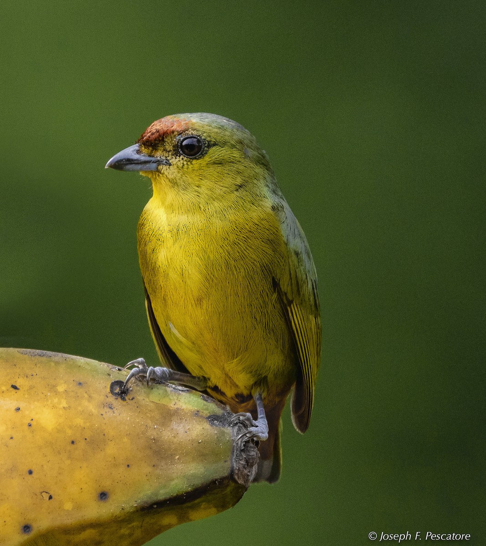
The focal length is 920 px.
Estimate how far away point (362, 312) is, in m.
0.256
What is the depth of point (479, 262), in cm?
25.9
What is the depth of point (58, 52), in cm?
22.8
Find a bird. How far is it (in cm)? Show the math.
Position in the image: (226, 276)
Endpoints: (179, 115), (278, 478)
Size in pixels = sqrt((278 - 179)**2 + (478 - 115)**2) = 376 px
True size ~ 8.8 cm
Depth = focal length * true size / size in pixels = 920 * 8.8 / 376 = 21.5 cm
